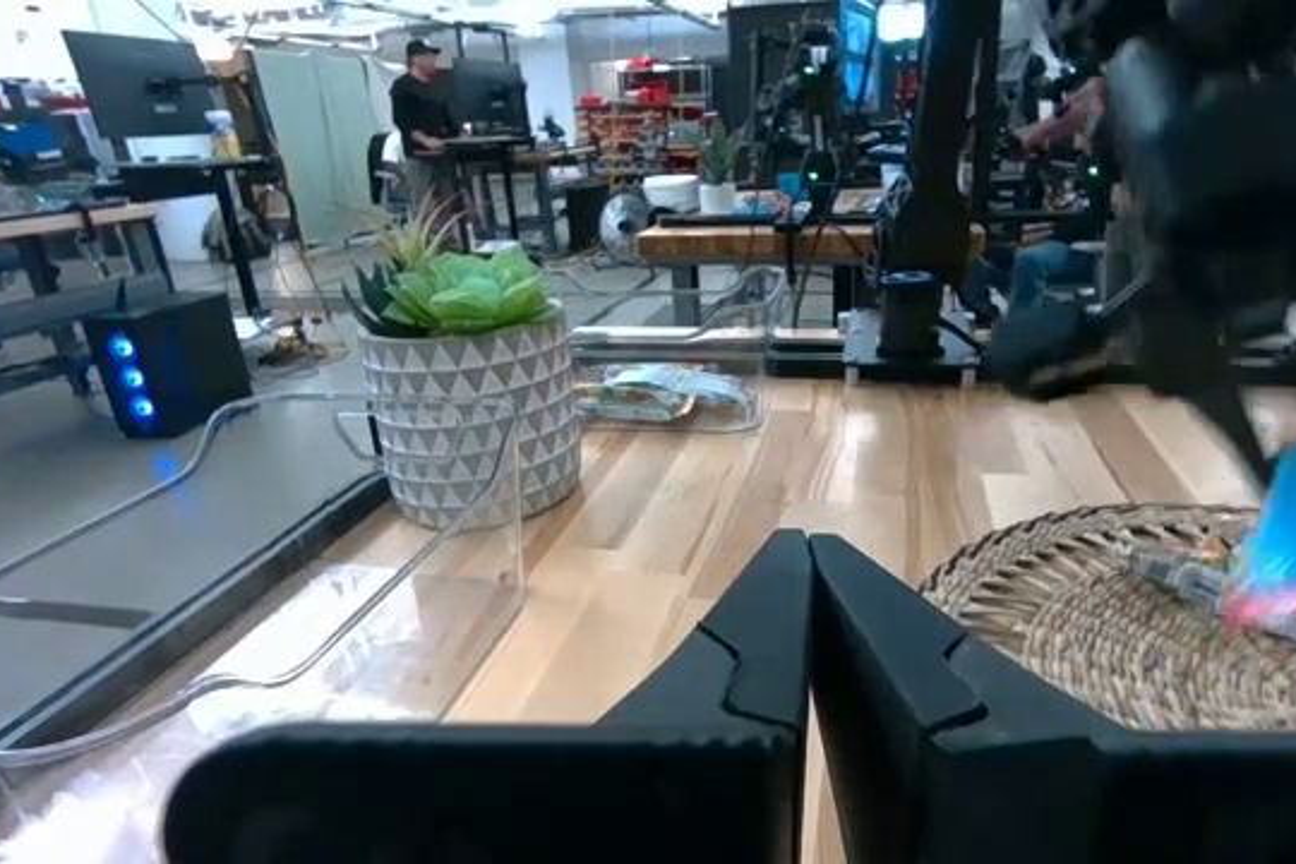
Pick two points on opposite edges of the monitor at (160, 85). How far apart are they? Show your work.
True size ≈ 60.9 cm
Edges: (82, 85), (212, 85)
Apparent size = 212 - 82 = 130 px
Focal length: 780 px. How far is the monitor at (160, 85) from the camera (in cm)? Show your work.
Depth = focal length × true size / apparent size = 780 × 60.9 / 130 = 365.4 cm
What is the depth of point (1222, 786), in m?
0.035
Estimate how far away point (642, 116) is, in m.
4.947
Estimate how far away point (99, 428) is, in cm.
336.4
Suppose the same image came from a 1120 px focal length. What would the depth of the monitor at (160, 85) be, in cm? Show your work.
Depth = focal length × true size / apparent size = 1120 × 60.9 / 130 = 524.7 cm
